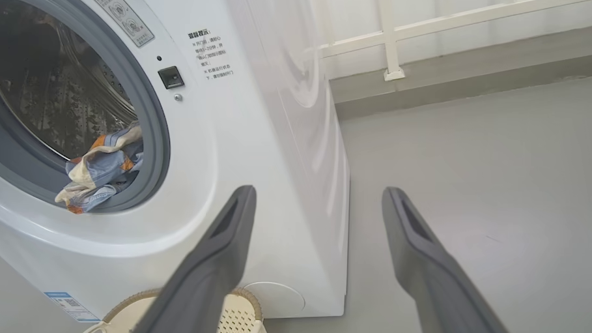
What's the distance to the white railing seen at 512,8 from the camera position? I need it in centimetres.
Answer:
104.7 cm
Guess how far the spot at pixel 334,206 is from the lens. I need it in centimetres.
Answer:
60.2 cm
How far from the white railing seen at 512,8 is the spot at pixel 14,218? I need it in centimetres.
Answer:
144.4 cm
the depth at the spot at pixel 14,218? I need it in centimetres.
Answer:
54.1 cm
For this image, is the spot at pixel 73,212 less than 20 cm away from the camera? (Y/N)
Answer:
N
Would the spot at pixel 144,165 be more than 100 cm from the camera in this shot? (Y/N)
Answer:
N
